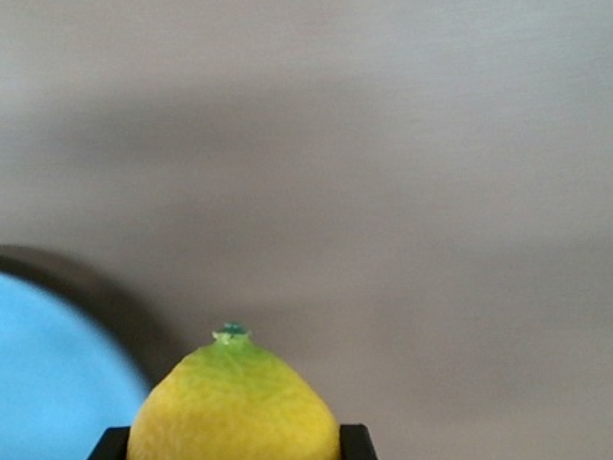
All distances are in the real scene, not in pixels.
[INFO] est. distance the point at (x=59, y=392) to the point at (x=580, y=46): 28.9 cm.
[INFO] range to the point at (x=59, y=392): 28.2 cm.
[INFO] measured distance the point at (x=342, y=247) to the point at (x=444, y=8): 10.9 cm.
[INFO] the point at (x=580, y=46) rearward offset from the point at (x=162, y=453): 11.2 cm.
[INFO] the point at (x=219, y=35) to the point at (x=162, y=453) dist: 17.8 cm.
